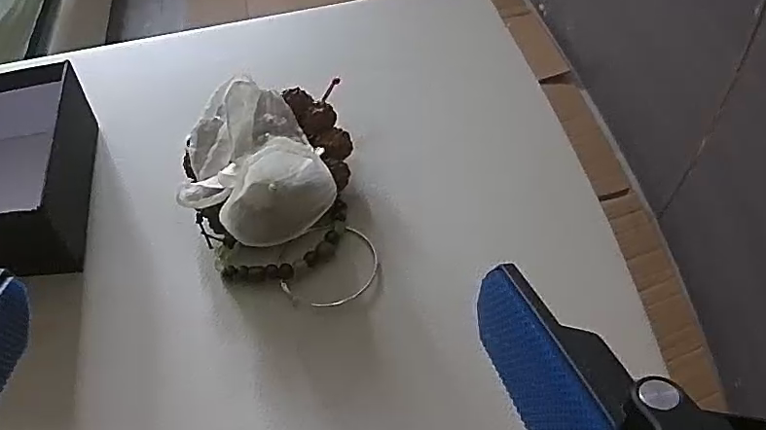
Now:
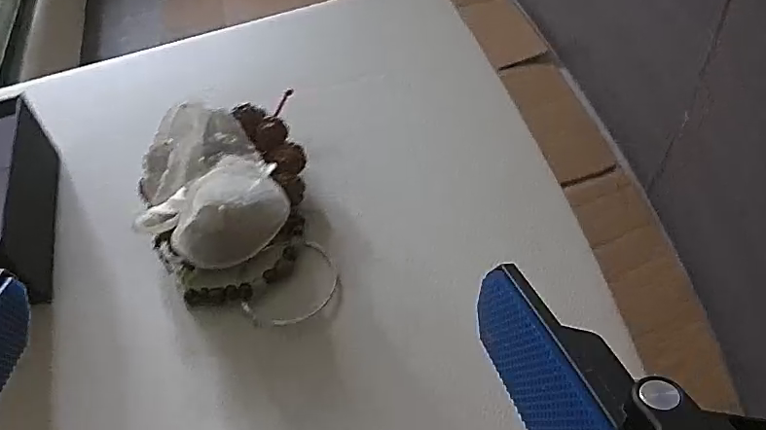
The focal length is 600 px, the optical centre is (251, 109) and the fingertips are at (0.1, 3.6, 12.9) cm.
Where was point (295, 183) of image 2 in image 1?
[341, 168]
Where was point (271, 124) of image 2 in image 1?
[320, 109]
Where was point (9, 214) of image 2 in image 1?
[51, 178]
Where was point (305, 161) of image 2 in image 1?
[351, 147]
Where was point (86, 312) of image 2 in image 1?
[118, 284]
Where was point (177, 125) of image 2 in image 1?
[229, 102]
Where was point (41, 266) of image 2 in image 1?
[77, 234]
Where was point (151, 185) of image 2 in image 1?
[197, 159]
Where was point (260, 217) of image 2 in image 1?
[308, 198]
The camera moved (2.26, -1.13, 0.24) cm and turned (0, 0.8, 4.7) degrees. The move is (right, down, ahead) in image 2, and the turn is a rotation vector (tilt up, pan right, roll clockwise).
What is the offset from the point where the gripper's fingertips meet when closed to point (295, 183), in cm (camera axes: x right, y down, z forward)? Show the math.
Match in image 1: (341, 168)
Lens distortion: small
With the camera's turn undone = (341, 168) rotated by (0, -0.8, -4.7) degrees = (337, 161)
Disparity in x = 337 - 295 = 42 px
Pixels from centre = 337 - 251 = 86 px
Depth = (focal length × move right - pixels from centre × move ahead) / disparity = (600 × 2.26 - 86 × 0.24) / 42 = (1356 - 20.64) / 42 = 1335.36 / 42 = 31.8 cm
Right of the camera = (x - centre x) × depth / focal length = (295 - 251) × 31.8 / 600 = 2.3 cm
Down from the camera = (y - centre y) × depth / focal length = (183 - 109) × 31.8 / 600 = 3.9 cm
Offset = (right, down, depth) - fingertips = (2.3, 3.9, 31.8) - (0.1, 3.6, 12.9) = (2.2, 0.3, 18.9) cm
If I closed now, would that point be between the fingertips? no
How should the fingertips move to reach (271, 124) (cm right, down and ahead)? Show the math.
Match in image 1: (320, 109)
Lens distortion: small
With the camera's turn undone = (320, 109) rotated by (0, -0.8, -4.7) degrees = (311, 104)
Disparity in x = 311 - 271 = 40 px
Pixels from centre = 311 - 251 = 60 px
Depth = (focal length × move right - pixels from centre × move ahead) / disparity = (600 × 2.26 - 60 × 0.24) / 40 = (1356 - 14.4) / 40 = 1341.6 / 40 = 33.5 cm
Right of the camera = (x - centre x) × depth / focal length = (271 - 251) × 33.5 / 600 = 1.1 cm
Down from the camera = (y - centre y) × depth / focal length = (124 - 109) × 33.5 / 600 = 0.8 cm
Offset = (right, down, depth) - fingertips = (1.1, 0.8, 33.5) - (0.1, 3.6, 12.9) = (1.0, -2.8, 20.6) cm
If I closed now, would that point be between the fingertips? no
